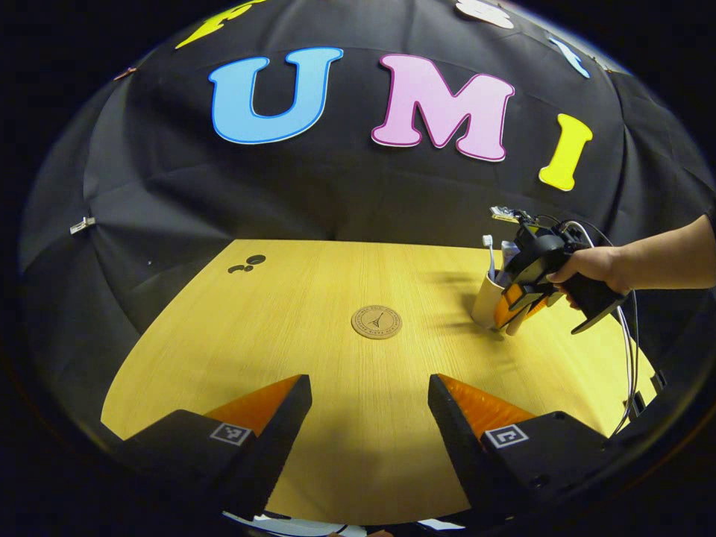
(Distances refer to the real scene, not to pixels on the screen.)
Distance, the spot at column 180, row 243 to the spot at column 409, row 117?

71.7 centimeters

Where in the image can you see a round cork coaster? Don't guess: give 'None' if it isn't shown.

column 377, row 322

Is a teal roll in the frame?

no

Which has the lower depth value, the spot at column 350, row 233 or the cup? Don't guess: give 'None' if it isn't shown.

the cup

